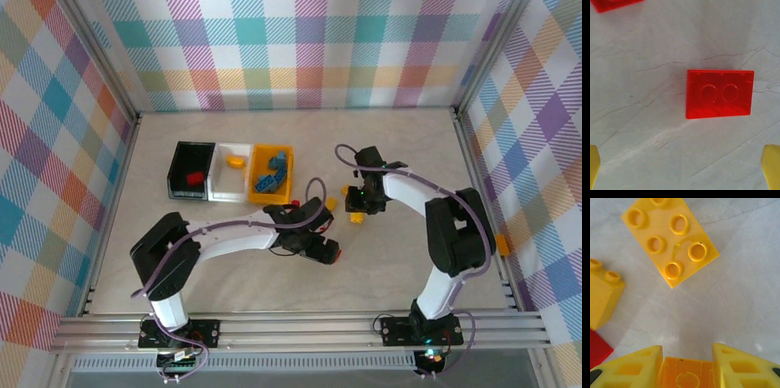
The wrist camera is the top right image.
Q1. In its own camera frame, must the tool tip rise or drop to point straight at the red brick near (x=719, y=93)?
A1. Up from the camera's view.

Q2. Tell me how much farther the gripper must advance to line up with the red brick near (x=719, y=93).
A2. I'd say 0.038 m.

